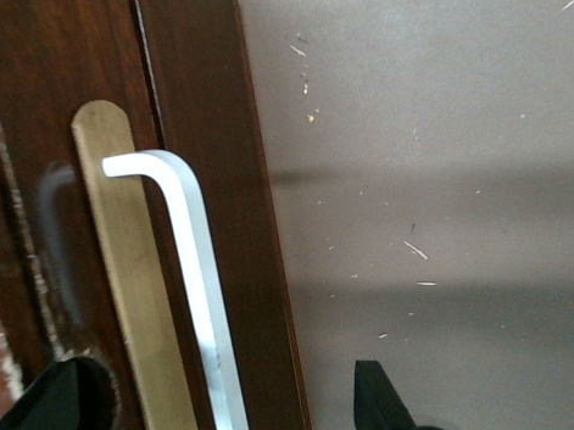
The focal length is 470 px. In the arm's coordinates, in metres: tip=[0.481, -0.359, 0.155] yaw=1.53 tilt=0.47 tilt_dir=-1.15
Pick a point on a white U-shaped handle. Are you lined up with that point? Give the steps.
White U-shaped handle: pixel (166, 168)
Going straight down, the gripper lands at: (226, 365)
Error right in the picture: about -0.021 m
Error up in the picture: about 0.071 m
Picture right, in the arm's axes = (cos(yaw), sin(yaw)) = (cos(1.53), sin(1.53)) = (0.041, 0.999)
Picture up, in the arm's axes = (-sin(yaw), cos(yaw)) = (-0.999, 0.041)
Move = error right * picture right + error up * picture up = -0.021 * (0.041, 0.999) + 0.071 * (-0.999, 0.041) = (-0.072, -0.018) m
Goal = tip + move = (0.481, -0.359) + (-0.072, -0.018) = (0.409, -0.377) m
Distance to move = sqrt((-0.072)^2 + (-0.018)^2) = 0.074 m
Lined up (within 0.02 m)? 0.074 >= 0.02, so no
